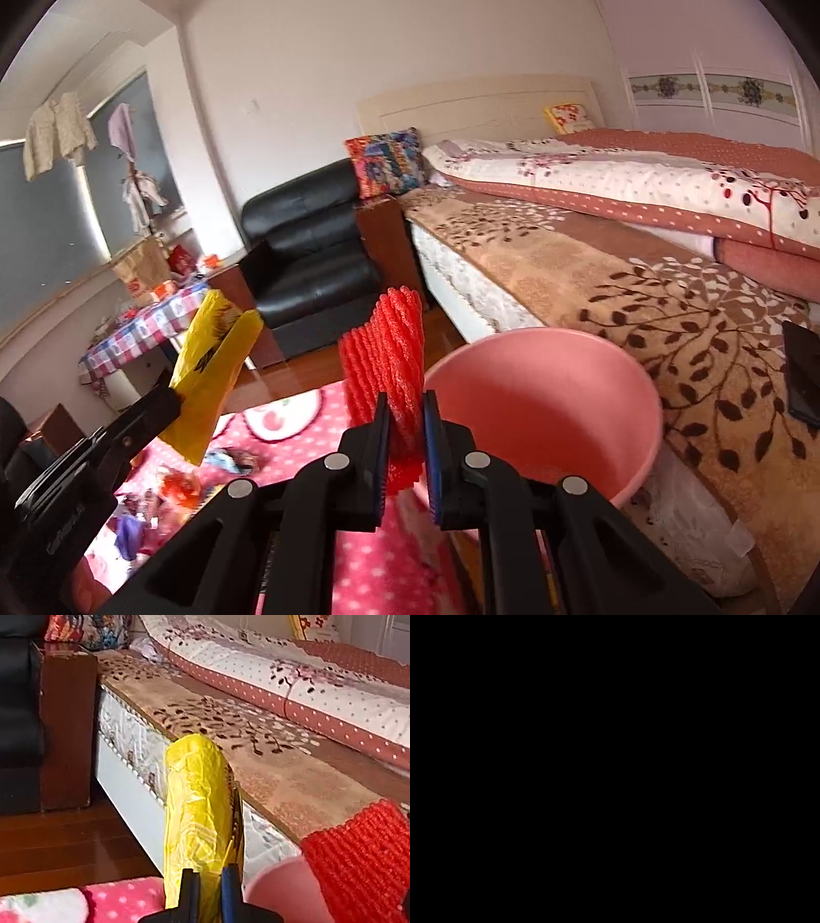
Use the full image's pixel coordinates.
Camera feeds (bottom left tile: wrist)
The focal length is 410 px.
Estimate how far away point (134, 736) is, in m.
1.077
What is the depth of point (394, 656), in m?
2.826
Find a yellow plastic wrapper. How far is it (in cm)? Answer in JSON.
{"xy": [201, 828], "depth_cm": 13.6}
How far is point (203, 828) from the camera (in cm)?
13.6
